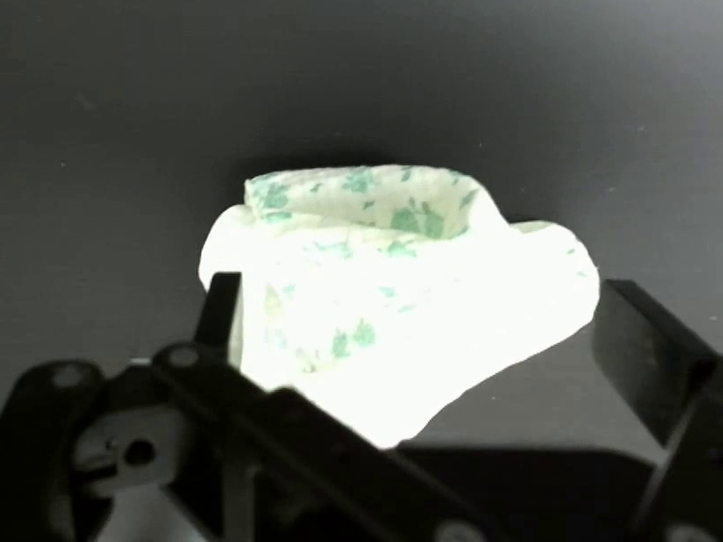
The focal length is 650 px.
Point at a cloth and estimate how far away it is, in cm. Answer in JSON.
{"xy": [408, 294], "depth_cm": 25.4}
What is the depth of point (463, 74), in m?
0.288
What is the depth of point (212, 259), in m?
0.317
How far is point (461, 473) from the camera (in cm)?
9.1
